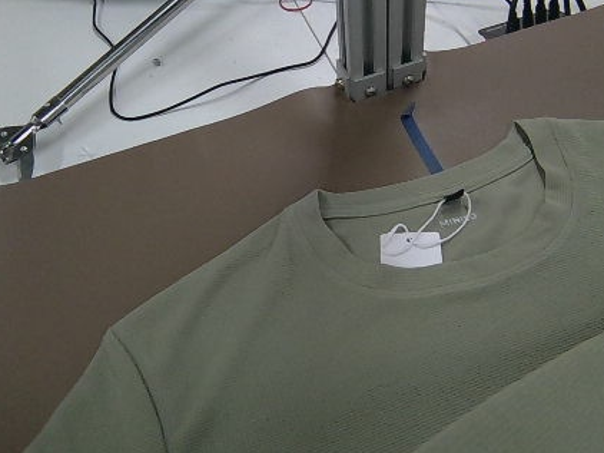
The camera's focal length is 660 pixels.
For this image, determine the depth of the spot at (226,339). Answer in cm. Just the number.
41.8
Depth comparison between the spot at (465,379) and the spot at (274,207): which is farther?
spot at (274,207)
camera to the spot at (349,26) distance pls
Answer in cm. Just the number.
47.2
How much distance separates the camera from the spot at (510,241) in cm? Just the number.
44.0
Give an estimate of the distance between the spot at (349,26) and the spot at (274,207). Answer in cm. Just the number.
14.2
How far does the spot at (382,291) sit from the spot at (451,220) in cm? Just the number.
7.5
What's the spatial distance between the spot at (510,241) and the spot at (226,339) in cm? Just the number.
19.6
